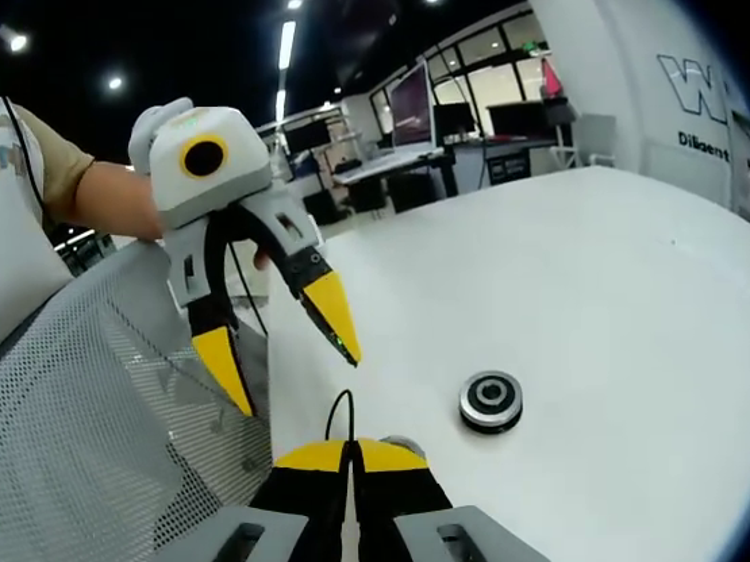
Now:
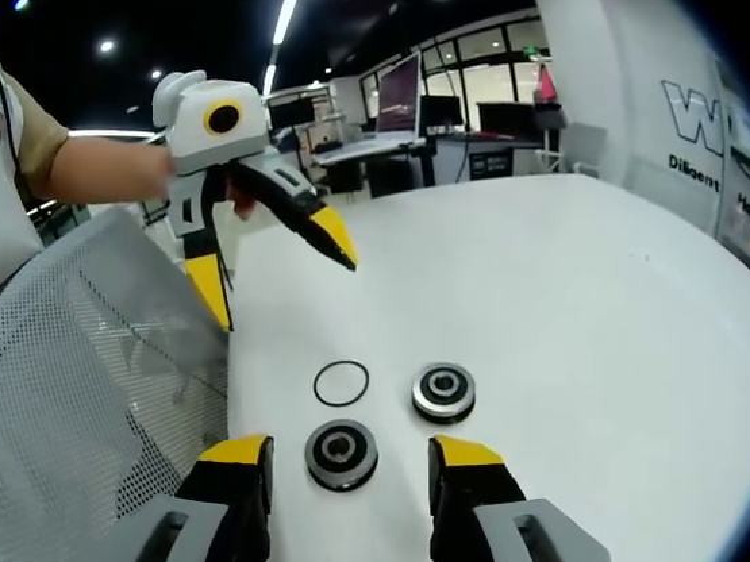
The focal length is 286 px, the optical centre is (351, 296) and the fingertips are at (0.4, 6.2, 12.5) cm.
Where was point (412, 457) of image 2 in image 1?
[462, 469]
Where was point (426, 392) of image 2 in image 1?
[474, 402]
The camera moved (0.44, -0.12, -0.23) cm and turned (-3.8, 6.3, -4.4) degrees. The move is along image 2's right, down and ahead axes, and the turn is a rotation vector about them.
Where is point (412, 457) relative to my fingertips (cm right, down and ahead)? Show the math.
Match in image 1: (462, 469)
Lens distortion: too large to triangulate
Estimated depth: about 15.2 cm
Right of the camera: about 3.8 cm
Down from the camera: about 9.8 cm
From the fingertips = (right, down, depth) - fingertips = (3.8, 9.8, 15.2) - (0.4, 6.2, 12.5) = (3.4, 3.6, 2.7) cm
Would the fingertips close on that exact spot? no
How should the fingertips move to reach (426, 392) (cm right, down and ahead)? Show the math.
Match in image 1: (474, 402)
Lens distortion: too large to triangulate
Estimated depth: about 16.9 cm
Right of the camera: about 4.7 cm
Down from the camera: about 6.1 cm
From the fingertips = (right, down, depth) - fingertips = (4.7, 6.1, 16.9) - (0.4, 6.2, 12.5) = (4.3, -0.1, 4.4) cm
Would the fingertips close on that exact spot? no
